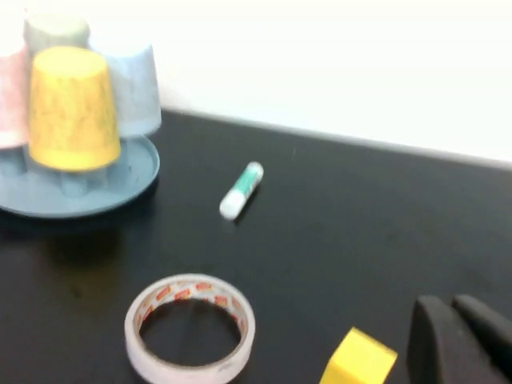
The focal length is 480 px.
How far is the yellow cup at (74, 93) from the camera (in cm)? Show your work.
Physical size: about 10.1 cm
Edges: (74, 47), (74, 171)
Size in pixels = 171 - 47 = 124 px
Depth = focal length * physical size / size in pixels = 480 * 10.1 / 124 = 39.1 cm
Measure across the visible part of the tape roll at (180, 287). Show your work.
Physical size: about 9.0 cm
Edges: (125, 329), (254, 329)
Size in pixels = 254 - 125 = 129 px
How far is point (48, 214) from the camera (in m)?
0.422
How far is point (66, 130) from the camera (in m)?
0.391
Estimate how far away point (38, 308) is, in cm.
35.6
